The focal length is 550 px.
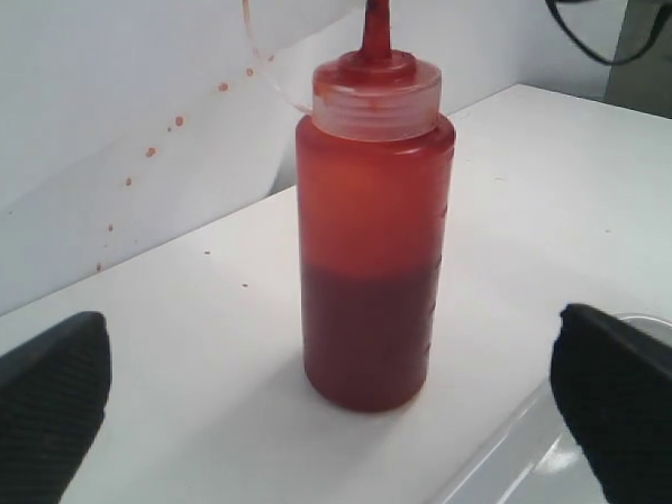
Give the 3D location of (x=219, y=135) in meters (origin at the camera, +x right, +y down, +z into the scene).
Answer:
(-0.086, -0.086, 0.402)

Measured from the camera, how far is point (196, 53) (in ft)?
1.155

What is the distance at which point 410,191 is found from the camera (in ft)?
0.719

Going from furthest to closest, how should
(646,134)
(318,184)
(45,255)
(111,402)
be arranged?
(646,134) > (45,255) > (111,402) > (318,184)

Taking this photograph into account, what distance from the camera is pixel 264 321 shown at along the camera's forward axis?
0.347 metres

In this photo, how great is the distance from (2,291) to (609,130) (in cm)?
59.3

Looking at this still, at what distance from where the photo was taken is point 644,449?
3.28 inches

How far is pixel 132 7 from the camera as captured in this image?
307 millimetres

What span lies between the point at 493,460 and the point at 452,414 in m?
0.036

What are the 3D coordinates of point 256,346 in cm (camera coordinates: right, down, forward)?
(-4.7, 5.5, 32.9)

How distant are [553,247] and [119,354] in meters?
0.310

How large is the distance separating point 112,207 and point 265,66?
0.489ft

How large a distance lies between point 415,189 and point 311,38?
25.7cm

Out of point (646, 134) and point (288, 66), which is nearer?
point (288, 66)

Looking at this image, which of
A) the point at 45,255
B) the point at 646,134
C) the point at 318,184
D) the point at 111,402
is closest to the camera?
the point at 318,184

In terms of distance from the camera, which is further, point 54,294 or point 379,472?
point 54,294

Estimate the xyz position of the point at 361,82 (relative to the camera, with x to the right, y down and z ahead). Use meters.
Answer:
(0.010, -0.066, 0.211)

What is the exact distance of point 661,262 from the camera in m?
0.406

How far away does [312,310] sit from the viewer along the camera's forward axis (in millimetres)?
270

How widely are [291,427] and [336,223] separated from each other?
114 millimetres

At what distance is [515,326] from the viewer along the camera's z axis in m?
0.349

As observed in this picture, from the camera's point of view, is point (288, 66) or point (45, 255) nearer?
point (45, 255)

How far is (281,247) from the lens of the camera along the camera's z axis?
1.362ft
